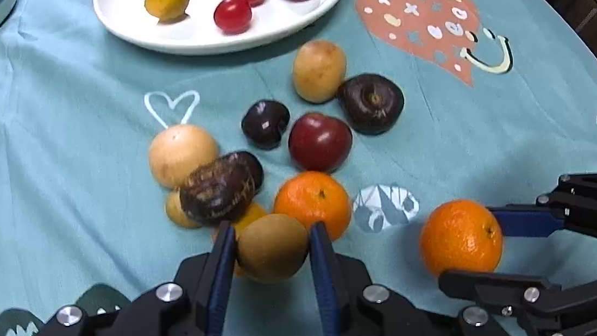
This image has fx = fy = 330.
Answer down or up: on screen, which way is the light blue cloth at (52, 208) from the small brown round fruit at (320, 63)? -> down
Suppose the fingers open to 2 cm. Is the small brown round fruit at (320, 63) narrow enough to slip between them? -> nope
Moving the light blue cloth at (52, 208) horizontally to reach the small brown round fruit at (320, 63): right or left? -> right
